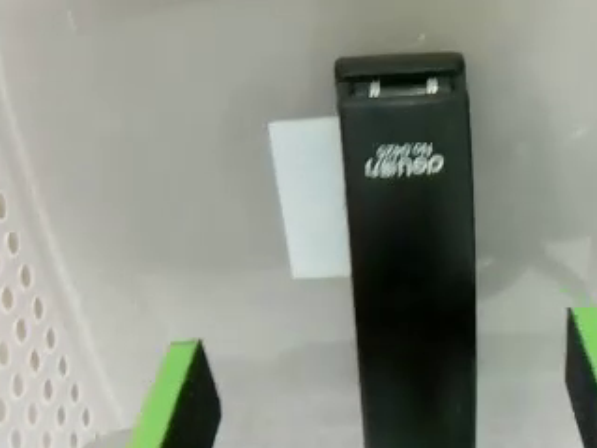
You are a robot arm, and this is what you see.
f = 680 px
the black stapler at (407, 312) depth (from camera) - 15 centimeters
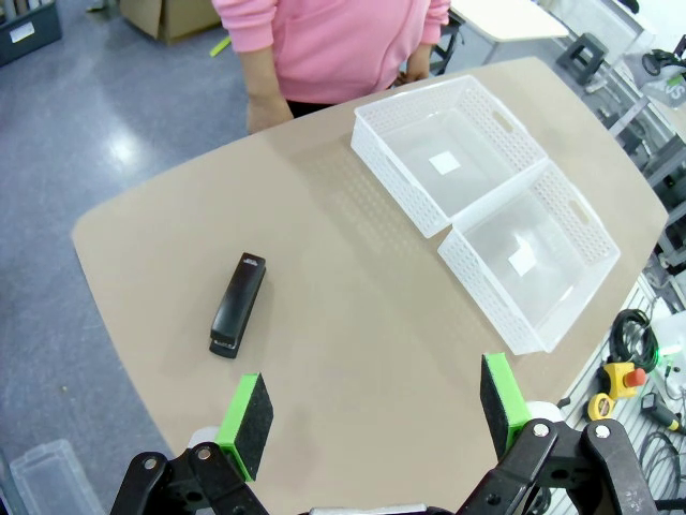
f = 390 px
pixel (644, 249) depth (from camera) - 70 centimeters
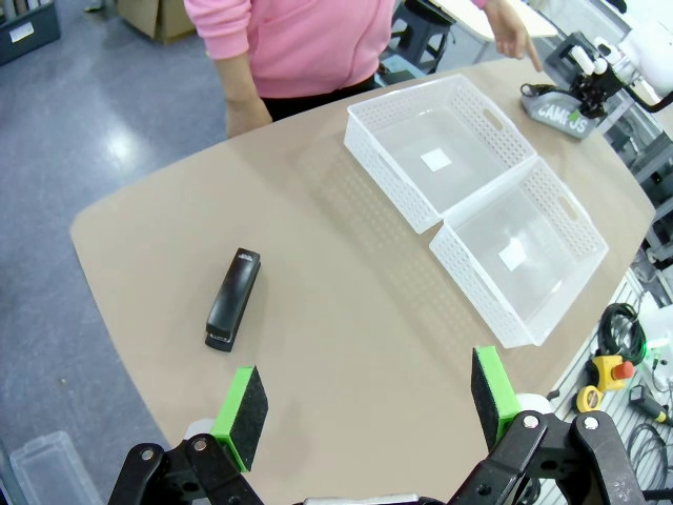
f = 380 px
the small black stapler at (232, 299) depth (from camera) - 40 centimeters
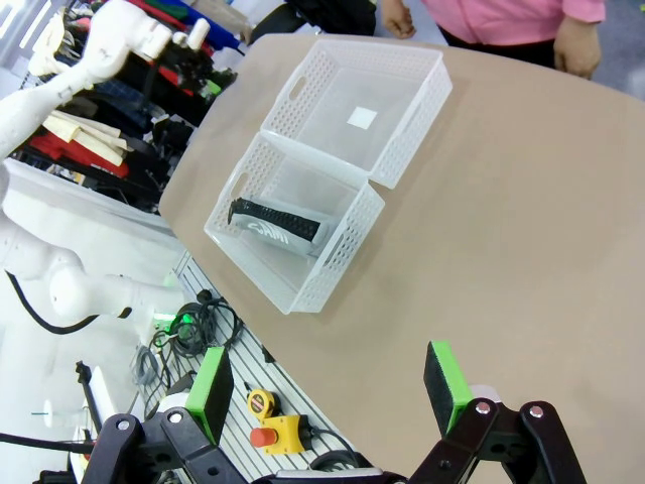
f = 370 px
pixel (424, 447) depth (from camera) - 39 centimeters
